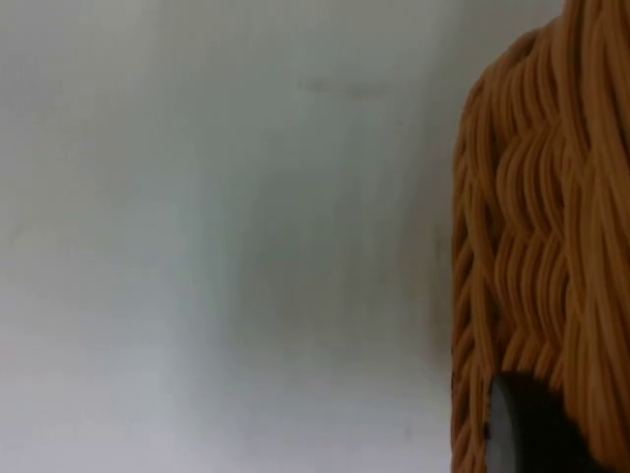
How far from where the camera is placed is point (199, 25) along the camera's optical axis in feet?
0.666

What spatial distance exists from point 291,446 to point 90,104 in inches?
5.24

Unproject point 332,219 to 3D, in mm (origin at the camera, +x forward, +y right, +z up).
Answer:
(224, 5, 10)

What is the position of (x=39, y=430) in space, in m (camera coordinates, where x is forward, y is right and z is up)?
(0.180, -0.082, -0.054)

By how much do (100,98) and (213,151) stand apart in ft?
0.125

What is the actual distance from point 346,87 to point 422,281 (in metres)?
0.081

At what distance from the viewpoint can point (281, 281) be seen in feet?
0.705

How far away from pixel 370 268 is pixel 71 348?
0.108m

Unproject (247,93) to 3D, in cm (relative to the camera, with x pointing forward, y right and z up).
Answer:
(21.0, -2.5, 5.4)

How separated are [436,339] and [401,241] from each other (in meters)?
0.042

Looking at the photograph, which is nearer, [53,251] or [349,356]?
[53,251]

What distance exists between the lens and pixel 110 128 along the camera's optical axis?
0.190m

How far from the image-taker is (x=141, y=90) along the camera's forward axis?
0.195 m

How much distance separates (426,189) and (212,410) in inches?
4.63

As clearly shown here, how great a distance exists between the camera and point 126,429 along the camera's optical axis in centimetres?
19.1

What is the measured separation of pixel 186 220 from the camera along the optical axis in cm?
20.0

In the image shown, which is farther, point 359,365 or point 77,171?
point 359,365

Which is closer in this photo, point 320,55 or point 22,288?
point 22,288

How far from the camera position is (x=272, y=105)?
21.4 centimetres

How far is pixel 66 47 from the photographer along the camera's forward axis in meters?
0.185

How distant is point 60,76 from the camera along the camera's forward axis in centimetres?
18.4
